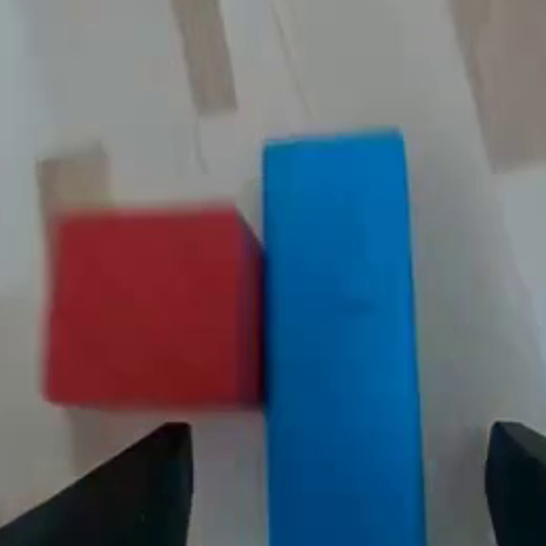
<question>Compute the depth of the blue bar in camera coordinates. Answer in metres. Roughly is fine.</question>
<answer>around 0.11 m</answer>
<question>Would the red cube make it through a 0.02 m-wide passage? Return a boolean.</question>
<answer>false</answer>
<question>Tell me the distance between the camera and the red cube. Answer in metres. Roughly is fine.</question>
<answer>around 0.10 m</answer>
